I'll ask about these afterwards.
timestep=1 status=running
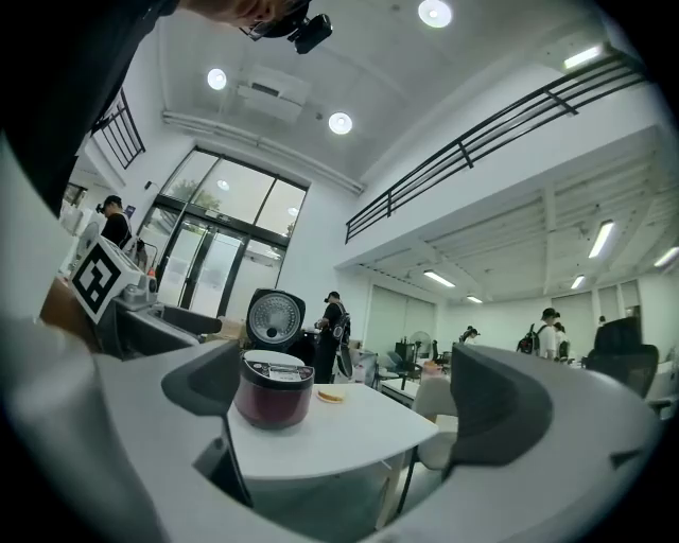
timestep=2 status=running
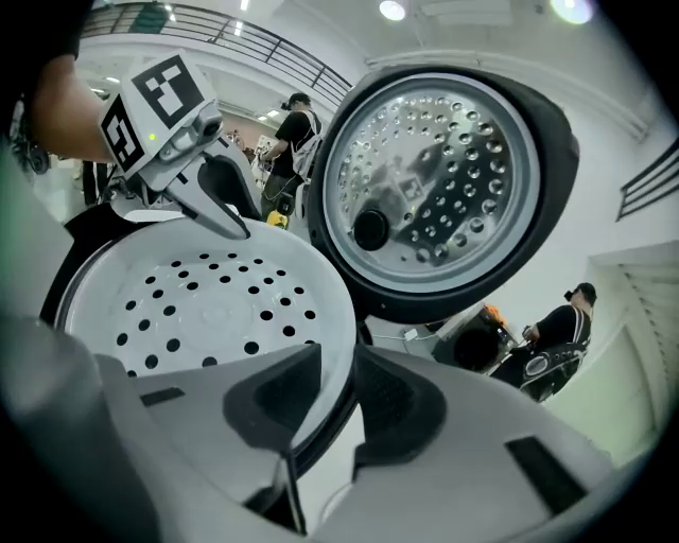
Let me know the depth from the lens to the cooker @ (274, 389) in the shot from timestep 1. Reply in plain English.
The distance from the camera to the cooker @ (274, 389) in the shot from timestep 1 is 0.33 m.
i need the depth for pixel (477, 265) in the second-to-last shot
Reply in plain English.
Pixel (477, 265) in the second-to-last shot is at a depth of 2.79 m.
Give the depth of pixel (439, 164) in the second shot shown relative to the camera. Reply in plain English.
Pixel (439, 164) in the second shot shown has a depth from the camera of 0.12 m.
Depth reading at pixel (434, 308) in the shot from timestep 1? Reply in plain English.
Pixel (434, 308) in the shot from timestep 1 appears at a camera distance of 5.57 m.
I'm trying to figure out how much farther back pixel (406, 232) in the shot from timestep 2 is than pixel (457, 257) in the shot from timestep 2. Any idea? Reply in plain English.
The extra depth of pixel (406, 232) in the shot from timestep 2 over pixel (457, 257) in the shot from timestep 2 is 0.04 m.
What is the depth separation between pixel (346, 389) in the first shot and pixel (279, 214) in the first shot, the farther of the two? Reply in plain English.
The depth of pixel (279, 214) in the first shot exceeds that of pixel (346, 389) in the first shot by 2.90 m.
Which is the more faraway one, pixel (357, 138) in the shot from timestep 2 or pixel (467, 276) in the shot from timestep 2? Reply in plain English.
Between pixel (357, 138) in the shot from timestep 2 and pixel (467, 276) in the shot from timestep 2, the more distant from the lens is pixel (357, 138) in the shot from timestep 2.
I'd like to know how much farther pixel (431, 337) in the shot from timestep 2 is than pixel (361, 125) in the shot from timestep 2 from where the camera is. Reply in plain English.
The range offset of pixel (431, 337) in the shot from timestep 2 beyond pixel (361, 125) in the shot from timestep 2 is 1.77 m.
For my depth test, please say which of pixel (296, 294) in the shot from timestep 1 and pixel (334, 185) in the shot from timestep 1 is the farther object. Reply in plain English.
Comparing pixel (296, 294) in the shot from timestep 1 with pixel (334, 185) in the shot from timestep 1, the object at greater depth is pixel (334, 185) in the shot from timestep 1.
